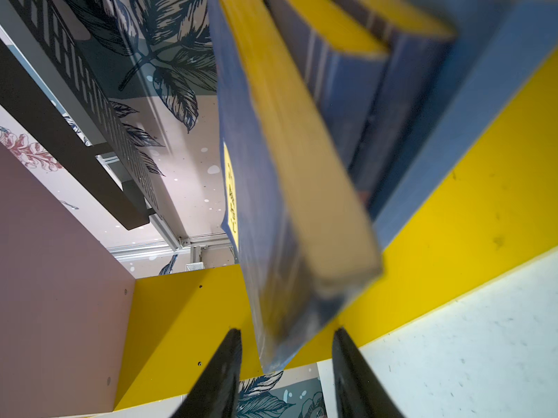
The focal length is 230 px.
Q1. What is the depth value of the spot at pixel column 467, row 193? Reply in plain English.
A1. Roughly 17.0 centimeters.

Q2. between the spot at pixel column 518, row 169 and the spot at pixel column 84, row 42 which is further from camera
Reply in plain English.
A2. Looks like the spot at pixel column 84, row 42.

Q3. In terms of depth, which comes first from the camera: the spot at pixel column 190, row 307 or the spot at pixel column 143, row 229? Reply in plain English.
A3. The nearer one is the spot at pixel column 190, row 307.

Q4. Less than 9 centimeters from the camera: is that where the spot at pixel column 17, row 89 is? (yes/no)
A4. No

